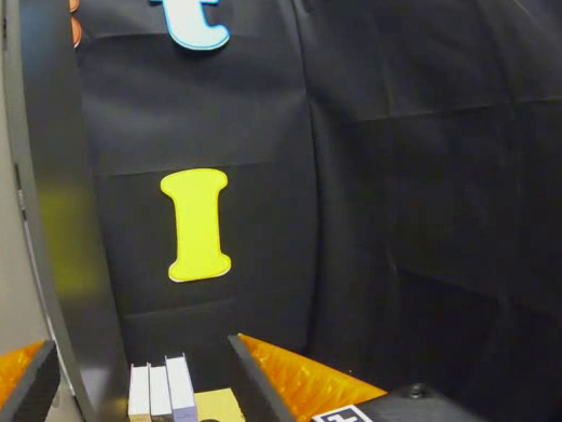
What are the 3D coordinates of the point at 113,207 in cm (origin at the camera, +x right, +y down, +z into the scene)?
(-33.6, -0.5, 63.4)

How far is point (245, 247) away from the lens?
32.04 inches

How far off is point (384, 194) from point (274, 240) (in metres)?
0.297

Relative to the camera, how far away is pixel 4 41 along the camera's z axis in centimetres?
21.0

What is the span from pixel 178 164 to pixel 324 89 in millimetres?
429

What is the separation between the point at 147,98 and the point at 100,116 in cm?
11.3

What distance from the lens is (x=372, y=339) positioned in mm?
795

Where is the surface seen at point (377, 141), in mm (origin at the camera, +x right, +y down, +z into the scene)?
(225, -162, 739)

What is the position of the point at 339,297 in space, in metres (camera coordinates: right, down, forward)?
(0.170, 0.251, 0.885)

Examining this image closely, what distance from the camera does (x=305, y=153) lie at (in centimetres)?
88.0

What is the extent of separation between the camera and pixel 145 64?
65.6 centimetres

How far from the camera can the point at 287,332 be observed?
926 millimetres

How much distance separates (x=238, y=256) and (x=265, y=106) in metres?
0.414

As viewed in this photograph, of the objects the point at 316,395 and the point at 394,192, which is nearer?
the point at 316,395

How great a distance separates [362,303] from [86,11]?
104.7cm

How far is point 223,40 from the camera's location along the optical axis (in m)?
0.751

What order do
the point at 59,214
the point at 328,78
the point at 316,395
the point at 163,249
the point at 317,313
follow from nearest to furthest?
the point at 316,395
the point at 59,214
the point at 163,249
the point at 328,78
the point at 317,313

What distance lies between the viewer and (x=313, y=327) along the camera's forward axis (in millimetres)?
964

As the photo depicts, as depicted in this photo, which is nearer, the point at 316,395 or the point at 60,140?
the point at 316,395

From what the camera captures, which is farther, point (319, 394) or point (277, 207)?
point (277, 207)

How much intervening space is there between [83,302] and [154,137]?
453 mm

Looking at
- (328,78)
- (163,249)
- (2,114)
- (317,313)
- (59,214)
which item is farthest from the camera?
(317,313)

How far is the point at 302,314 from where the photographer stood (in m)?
0.941
